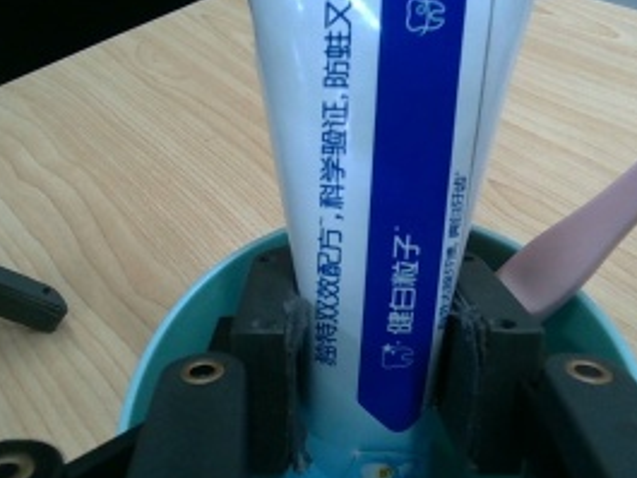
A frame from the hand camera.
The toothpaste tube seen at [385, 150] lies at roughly 64 mm from the camera.
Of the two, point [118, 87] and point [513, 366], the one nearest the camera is point [513, 366].
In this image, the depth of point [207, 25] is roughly 418 mm.
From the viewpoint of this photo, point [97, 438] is 191 mm away.
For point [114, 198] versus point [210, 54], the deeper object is point [210, 54].
